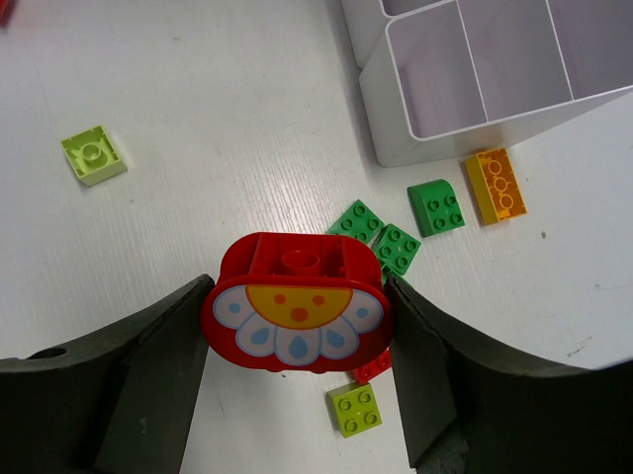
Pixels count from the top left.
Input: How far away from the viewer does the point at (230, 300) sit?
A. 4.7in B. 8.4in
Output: A. 4.7in
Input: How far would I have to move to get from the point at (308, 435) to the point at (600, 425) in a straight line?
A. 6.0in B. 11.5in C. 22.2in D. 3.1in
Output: B. 11.5in
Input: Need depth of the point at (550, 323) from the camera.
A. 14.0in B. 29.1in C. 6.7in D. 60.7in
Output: A. 14.0in
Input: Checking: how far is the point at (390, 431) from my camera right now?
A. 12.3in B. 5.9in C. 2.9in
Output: A. 12.3in
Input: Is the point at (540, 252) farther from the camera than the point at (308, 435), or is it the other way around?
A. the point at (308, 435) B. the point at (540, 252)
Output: B. the point at (540, 252)
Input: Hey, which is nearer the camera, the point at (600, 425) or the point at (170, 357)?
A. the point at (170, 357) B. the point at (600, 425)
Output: B. the point at (600, 425)
